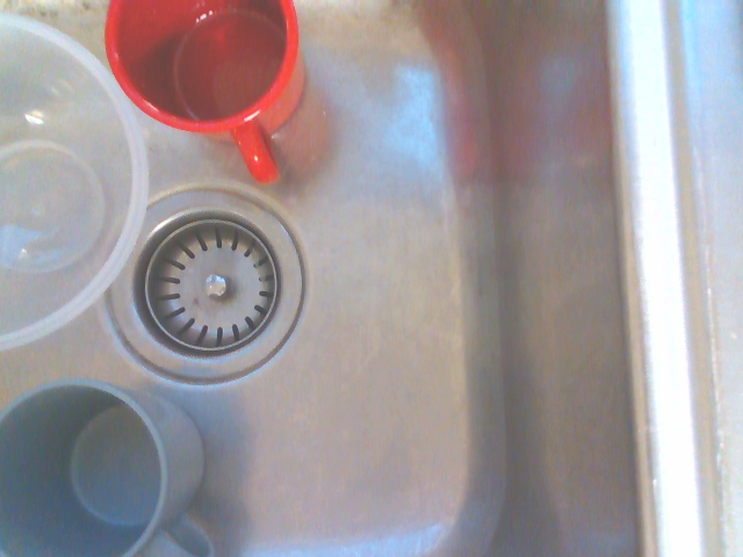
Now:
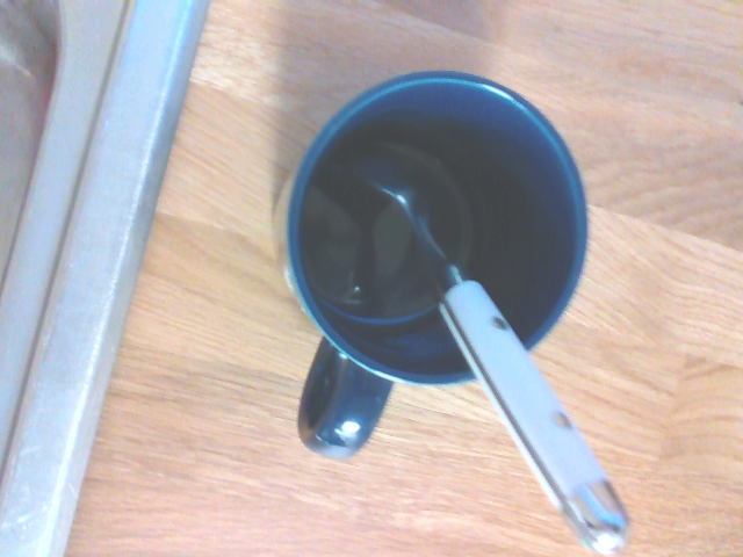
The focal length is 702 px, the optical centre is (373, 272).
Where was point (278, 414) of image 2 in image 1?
out of view
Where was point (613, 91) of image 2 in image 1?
out of view
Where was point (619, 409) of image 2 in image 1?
out of view
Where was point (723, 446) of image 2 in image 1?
out of view
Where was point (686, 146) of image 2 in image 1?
out of view
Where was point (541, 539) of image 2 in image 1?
out of view
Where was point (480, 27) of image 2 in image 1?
out of view
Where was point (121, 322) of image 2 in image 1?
out of view
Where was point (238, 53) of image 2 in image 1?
out of view
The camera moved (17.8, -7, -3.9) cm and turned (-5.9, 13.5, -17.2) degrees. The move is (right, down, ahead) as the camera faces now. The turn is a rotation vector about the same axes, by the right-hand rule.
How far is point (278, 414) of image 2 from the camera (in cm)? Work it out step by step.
In image 1: out of view, so can't triangulate
Estimated depth ≈ 27.5 cm
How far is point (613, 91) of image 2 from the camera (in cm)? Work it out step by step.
In image 1: out of view, so can't triangulate
Estimated depth ≈ 29.4 cm
